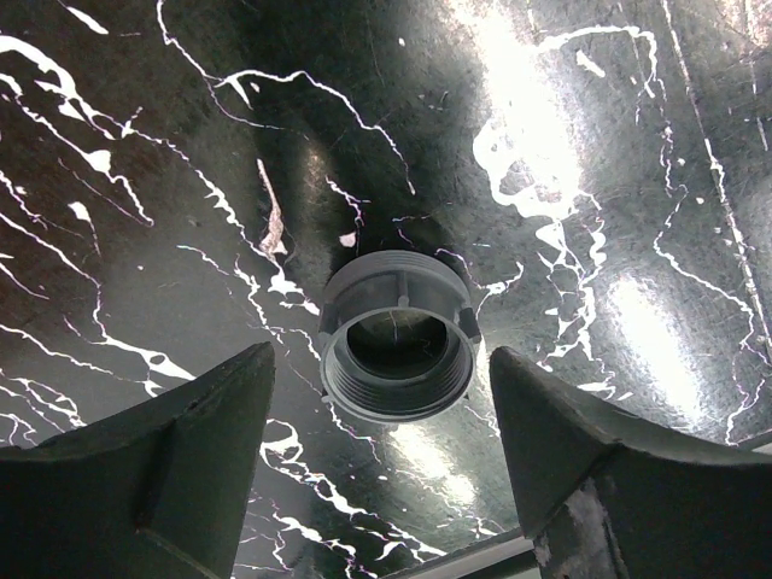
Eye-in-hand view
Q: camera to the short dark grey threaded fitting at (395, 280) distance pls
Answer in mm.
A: About 153mm from the camera.
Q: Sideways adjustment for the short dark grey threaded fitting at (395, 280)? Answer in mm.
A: Roughly 4mm to the right.
